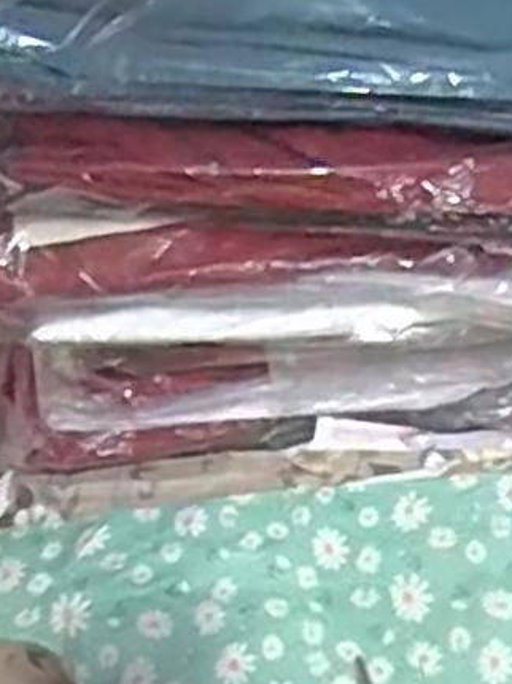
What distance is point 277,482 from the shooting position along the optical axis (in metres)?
0.50

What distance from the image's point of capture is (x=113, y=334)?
47.1 cm

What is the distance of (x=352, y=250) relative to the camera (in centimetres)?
46.2

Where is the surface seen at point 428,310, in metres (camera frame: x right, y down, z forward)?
(0.077, -0.014, 0.474)

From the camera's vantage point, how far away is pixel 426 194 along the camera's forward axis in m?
0.45

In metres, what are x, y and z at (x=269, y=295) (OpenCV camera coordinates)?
(0.006, -0.021, 0.470)

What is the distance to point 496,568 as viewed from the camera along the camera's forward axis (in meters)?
0.46

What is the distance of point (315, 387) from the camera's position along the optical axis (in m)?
0.50

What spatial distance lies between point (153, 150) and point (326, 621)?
0.692ft

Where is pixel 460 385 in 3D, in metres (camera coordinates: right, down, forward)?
(0.096, 0.020, 0.500)

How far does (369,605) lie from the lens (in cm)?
45.4

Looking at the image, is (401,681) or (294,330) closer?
(401,681)

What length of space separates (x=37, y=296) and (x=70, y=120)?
0.255ft

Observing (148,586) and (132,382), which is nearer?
(148,586)

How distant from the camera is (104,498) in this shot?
51.7cm

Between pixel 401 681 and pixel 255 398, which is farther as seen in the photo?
pixel 255 398

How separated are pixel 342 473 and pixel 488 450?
68mm

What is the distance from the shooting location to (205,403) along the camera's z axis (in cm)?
51.1

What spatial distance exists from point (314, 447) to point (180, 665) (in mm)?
124

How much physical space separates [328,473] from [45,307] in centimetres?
15.0

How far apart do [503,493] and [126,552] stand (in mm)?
169
